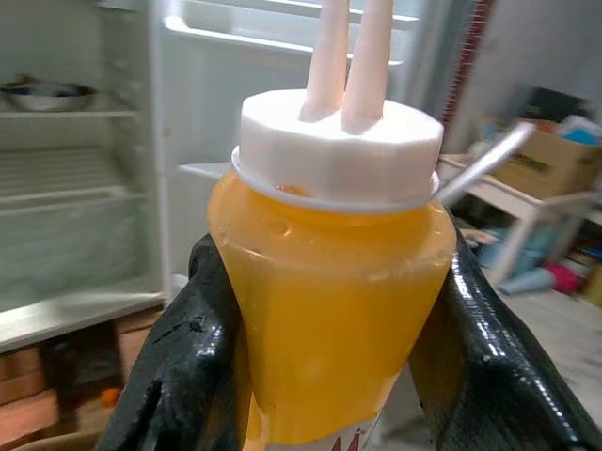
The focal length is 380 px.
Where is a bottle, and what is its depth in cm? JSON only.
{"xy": [335, 241], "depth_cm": 5.9}
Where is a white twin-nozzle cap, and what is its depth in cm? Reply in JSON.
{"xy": [329, 147], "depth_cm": 5.7}
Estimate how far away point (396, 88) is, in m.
0.459
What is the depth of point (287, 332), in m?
0.062
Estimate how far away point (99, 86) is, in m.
0.901
